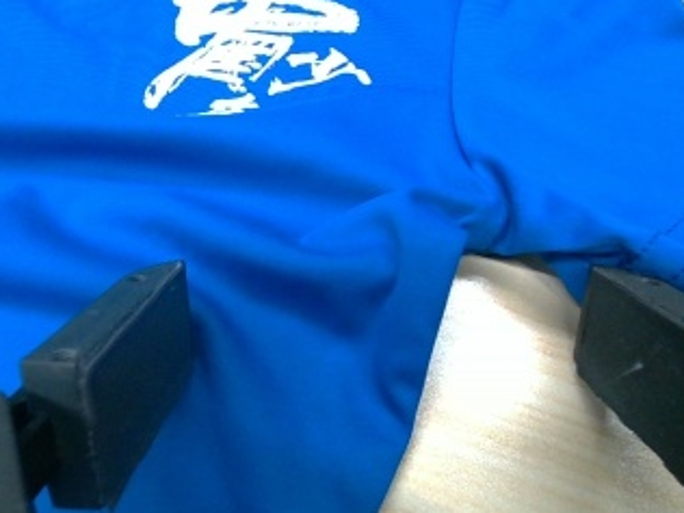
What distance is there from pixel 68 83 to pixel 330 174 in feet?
0.28

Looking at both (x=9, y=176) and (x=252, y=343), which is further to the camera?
(x=9, y=176)

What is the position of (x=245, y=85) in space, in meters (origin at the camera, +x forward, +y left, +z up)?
(0.128, 0.026, 0.047)

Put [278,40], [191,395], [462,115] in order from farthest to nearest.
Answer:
1. [278,40]
2. [462,115]
3. [191,395]

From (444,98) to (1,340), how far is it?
110 mm

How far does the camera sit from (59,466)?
0.198 feet

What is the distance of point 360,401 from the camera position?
83mm

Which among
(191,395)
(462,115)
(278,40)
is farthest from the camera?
(278,40)

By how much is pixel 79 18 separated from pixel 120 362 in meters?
0.14

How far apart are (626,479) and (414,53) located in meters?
0.11

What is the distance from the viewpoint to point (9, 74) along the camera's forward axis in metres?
0.14

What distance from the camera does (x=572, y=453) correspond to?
0.310 ft

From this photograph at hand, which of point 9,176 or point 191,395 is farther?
point 9,176

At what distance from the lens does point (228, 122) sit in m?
0.11

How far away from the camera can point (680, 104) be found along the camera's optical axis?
11.3cm

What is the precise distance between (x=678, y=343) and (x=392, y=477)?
48mm

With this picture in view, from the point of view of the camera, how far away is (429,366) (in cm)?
9.5

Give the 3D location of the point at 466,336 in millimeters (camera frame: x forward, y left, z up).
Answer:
(106, -28, -18)

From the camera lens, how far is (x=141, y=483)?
0.259 feet

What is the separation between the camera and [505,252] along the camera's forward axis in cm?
9.8

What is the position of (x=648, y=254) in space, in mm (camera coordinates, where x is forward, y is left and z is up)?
(87, -57, 0)
